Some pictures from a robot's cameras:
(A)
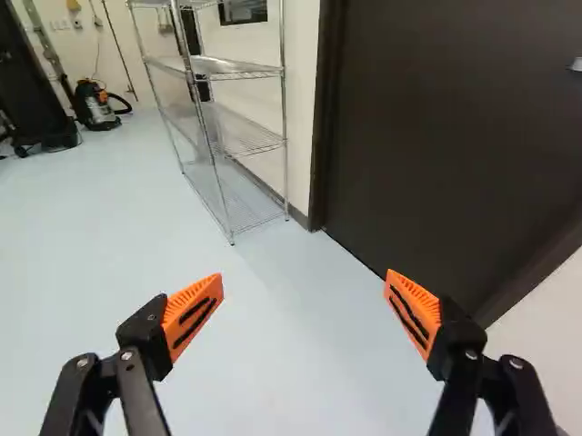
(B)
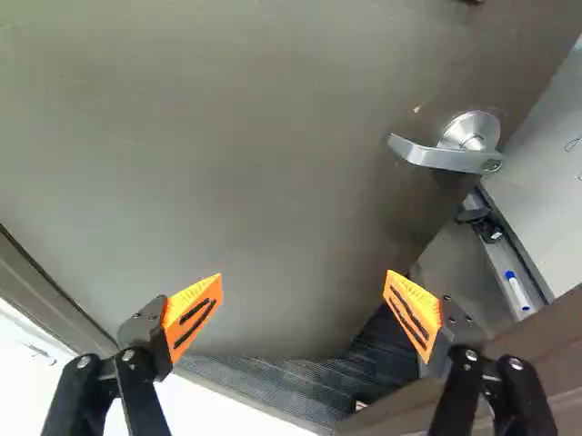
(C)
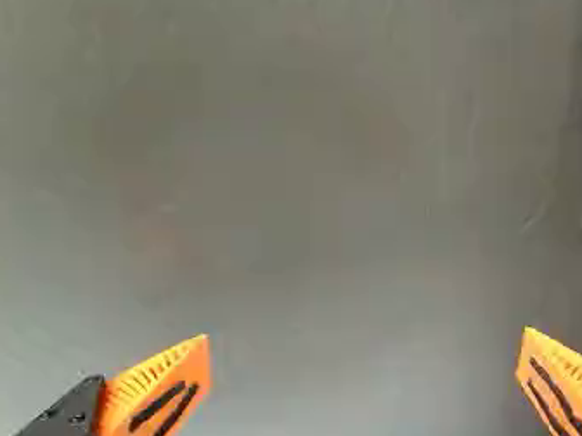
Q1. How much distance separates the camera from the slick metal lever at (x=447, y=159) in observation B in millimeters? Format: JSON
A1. {"value_mm": 256}

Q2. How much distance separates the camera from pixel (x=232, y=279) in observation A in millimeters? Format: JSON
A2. {"value_mm": 1124}

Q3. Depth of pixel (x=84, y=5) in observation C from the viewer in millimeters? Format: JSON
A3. {"value_mm": 108}

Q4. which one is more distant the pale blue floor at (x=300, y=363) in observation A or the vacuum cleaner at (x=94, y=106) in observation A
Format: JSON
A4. {"value": "vacuum cleaner"}

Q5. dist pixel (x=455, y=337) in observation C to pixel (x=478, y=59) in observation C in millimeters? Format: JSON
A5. {"value_mm": 172}

